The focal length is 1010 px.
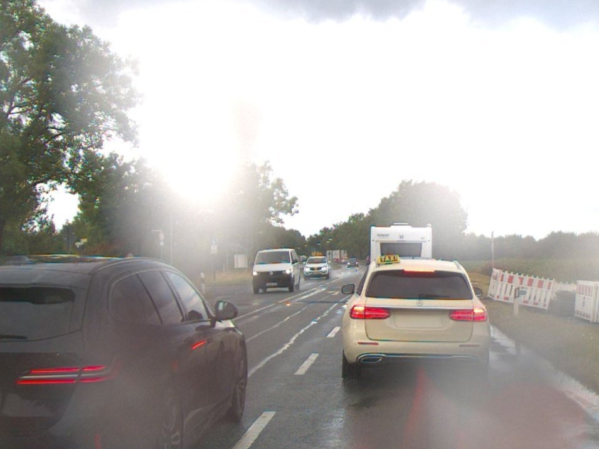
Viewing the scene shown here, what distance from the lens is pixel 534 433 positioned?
8.76 m

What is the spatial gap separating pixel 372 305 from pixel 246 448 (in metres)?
3.80

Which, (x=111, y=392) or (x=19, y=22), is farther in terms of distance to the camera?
(x=19, y=22)

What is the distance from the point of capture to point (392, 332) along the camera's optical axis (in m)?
11.6

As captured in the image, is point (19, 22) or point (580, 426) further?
point (19, 22)

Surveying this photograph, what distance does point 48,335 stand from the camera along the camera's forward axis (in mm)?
5136

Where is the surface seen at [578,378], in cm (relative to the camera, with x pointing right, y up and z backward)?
(358, -189, -1269)

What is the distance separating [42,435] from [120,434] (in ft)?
1.22

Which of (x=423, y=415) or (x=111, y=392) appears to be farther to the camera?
(x=423, y=415)

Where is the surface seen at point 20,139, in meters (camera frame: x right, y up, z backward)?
(-10.22, 2.97, -38.80)

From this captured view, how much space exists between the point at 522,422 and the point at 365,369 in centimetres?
273

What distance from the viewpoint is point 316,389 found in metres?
11.8

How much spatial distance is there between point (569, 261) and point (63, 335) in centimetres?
6515

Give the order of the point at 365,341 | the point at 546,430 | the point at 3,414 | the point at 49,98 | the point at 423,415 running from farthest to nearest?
the point at 49,98 > the point at 365,341 > the point at 423,415 > the point at 546,430 > the point at 3,414

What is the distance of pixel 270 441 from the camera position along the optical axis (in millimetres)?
8339

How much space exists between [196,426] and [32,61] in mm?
34864

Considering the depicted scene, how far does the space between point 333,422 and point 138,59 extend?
3625cm

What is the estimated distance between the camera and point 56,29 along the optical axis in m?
46.3

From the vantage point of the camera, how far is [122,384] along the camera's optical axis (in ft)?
16.9

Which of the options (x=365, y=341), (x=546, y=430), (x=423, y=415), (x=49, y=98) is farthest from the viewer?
(x=49, y=98)

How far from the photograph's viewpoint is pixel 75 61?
4221cm

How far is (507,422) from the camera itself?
31.2ft

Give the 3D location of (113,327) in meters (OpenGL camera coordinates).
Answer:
(-0.91, -0.48, -5.13)
